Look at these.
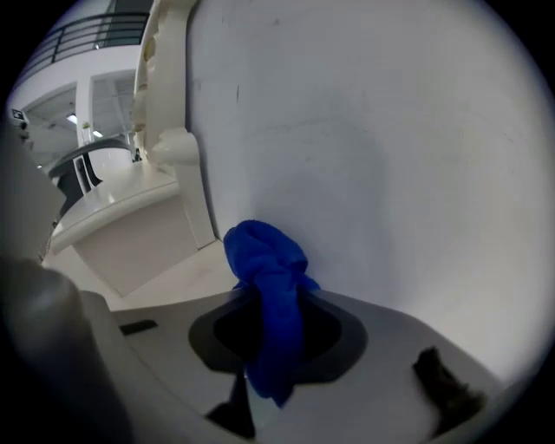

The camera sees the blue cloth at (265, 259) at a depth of 9.5cm.
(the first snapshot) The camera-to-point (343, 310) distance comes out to 6.0cm.
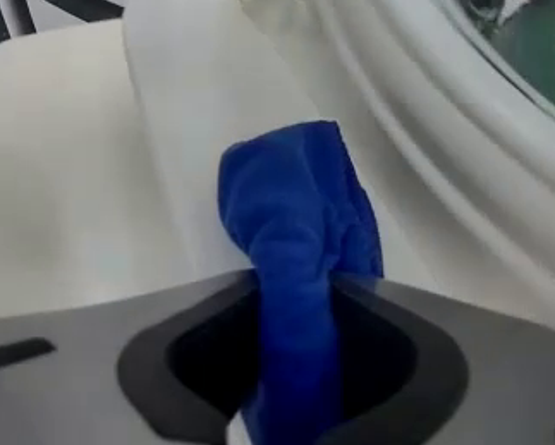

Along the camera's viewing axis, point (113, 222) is 21.4cm out.
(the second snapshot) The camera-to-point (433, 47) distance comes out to 8.0cm.
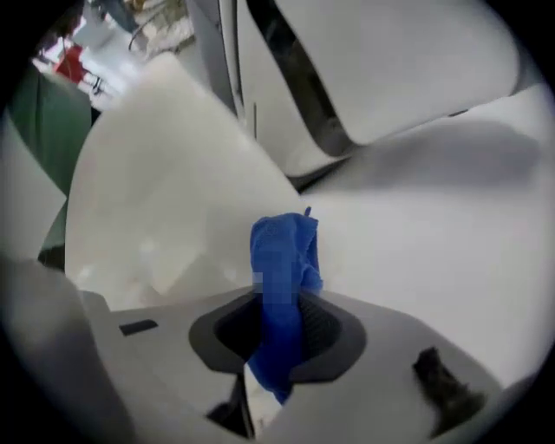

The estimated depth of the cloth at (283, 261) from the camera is 9.7cm.
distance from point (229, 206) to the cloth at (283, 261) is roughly 8.2cm
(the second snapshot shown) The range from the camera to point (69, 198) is 21.3cm.
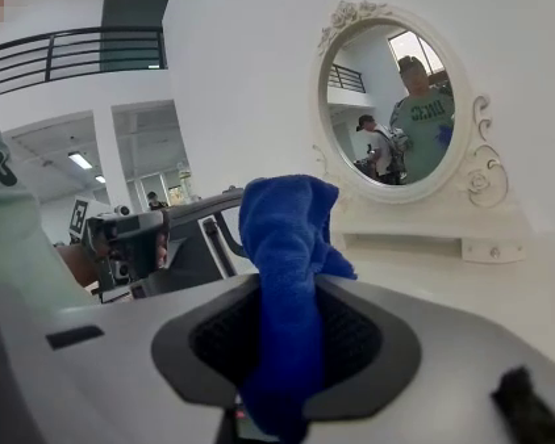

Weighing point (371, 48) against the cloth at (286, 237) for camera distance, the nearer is the cloth at (286, 237).
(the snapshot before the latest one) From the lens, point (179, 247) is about 13.1cm away.
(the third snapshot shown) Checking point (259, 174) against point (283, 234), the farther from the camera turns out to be point (259, 174).
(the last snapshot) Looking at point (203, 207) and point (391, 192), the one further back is point (203, 207).
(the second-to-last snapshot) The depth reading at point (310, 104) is 17.1cm.
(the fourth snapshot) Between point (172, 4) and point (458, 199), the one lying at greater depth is point (172, 4).
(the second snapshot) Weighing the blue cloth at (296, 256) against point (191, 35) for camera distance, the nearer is the blue cloth at (296, 256).
